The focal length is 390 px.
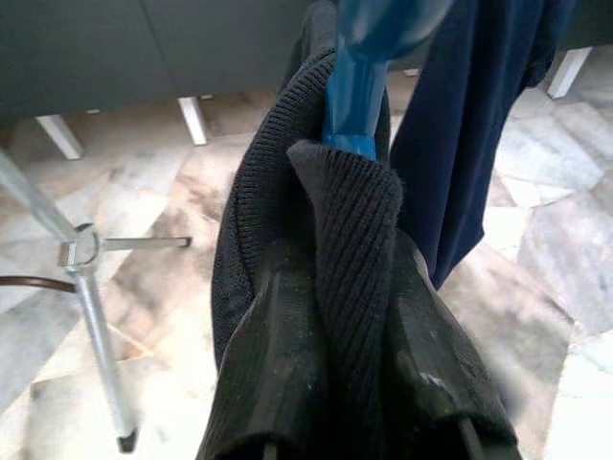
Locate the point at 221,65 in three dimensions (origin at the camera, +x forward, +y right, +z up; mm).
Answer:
(866, -196, 374)

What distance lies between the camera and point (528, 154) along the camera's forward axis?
1.018 m

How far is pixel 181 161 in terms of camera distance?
1095 mm

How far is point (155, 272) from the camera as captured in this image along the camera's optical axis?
0.874m

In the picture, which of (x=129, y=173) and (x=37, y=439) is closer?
(x=37, y=439)

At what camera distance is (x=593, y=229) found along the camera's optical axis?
0.868m

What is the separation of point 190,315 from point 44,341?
309mm

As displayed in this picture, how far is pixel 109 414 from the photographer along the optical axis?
27.76 inches

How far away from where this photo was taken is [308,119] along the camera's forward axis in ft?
0.288

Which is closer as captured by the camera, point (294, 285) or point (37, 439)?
point (294, 285)

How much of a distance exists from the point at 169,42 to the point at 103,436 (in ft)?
2.550

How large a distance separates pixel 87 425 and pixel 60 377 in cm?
12.4

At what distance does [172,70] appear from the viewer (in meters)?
0.864

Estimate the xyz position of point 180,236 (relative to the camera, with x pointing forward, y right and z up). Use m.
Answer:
(0.930, -0.308, -0.010)

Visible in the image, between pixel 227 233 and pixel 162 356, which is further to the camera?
pixel 162 356

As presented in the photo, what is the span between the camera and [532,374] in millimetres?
696

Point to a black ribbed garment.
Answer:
(316, 239)
